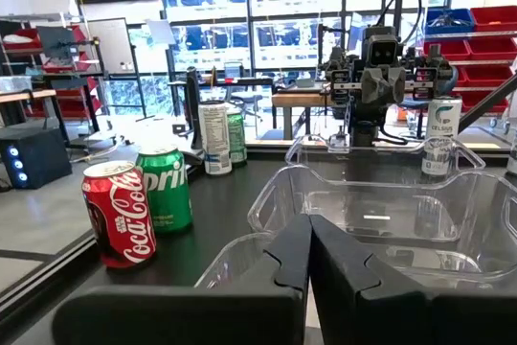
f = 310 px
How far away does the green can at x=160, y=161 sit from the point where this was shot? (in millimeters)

413 millimeters

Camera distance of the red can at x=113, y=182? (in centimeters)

34.0 centimeters

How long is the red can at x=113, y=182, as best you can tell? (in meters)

0.124 meters

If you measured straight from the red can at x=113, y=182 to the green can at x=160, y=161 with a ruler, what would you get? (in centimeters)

8.1 centimeters

